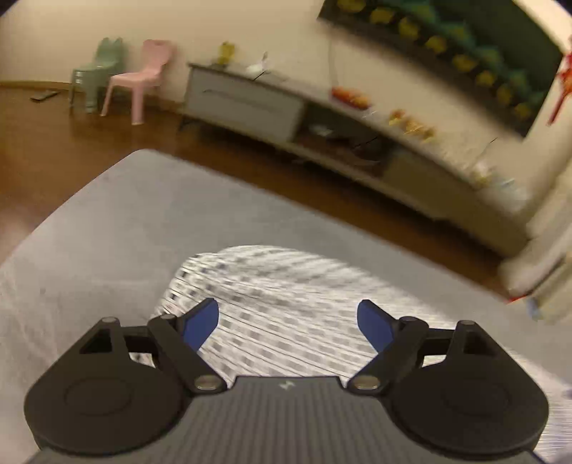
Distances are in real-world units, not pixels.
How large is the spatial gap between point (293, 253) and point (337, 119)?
4.013 feet

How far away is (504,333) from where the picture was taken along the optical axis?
34.7 cm

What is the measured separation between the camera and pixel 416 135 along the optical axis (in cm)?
130.7

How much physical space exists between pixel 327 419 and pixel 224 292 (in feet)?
0.68

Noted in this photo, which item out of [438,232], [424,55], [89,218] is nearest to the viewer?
[89,218]

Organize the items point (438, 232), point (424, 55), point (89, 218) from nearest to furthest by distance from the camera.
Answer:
point (89, 218), point (424, 55), point (438, 232)

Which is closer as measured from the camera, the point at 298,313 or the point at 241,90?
the point at 298,313

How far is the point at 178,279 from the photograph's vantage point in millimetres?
237

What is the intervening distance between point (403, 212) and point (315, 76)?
917mm

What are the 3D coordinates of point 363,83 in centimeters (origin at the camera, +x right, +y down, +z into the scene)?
(40.8, -87.7, 124.0)

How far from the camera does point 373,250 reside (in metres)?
0.37

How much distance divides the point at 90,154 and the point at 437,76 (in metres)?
1.89

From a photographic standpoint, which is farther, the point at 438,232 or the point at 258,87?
the point at 438,232

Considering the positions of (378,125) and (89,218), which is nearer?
(89,218)

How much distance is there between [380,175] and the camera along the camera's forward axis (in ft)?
4.07

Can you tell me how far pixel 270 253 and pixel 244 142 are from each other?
1.32 m

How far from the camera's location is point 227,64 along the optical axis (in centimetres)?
115.9

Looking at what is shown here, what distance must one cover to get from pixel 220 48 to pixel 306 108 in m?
0.70

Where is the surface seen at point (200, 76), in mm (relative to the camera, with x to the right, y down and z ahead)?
(-428, -822, 1085)

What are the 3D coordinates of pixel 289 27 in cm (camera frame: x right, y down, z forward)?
(0.4, -116.9, 110.6)

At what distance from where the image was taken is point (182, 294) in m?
0.23

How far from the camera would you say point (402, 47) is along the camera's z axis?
39.15 inches

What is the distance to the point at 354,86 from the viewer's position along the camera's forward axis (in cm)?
126.6
